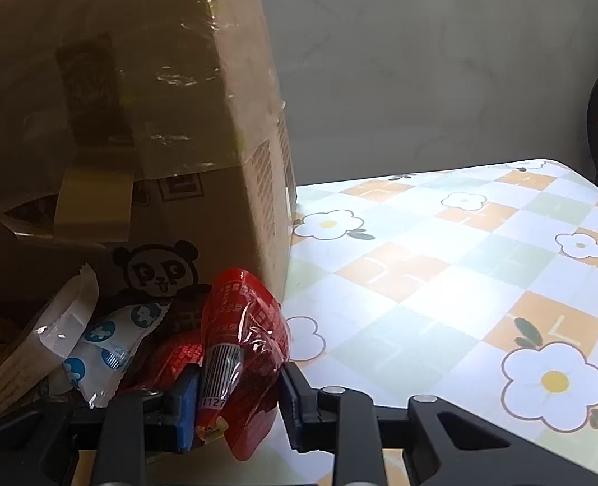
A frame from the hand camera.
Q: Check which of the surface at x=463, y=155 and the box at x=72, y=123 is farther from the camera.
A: The surface at x=463, y=155
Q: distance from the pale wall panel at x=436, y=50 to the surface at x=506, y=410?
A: ~141.6 centimetres
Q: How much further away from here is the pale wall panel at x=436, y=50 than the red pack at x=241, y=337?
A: ~116.4 centimetres
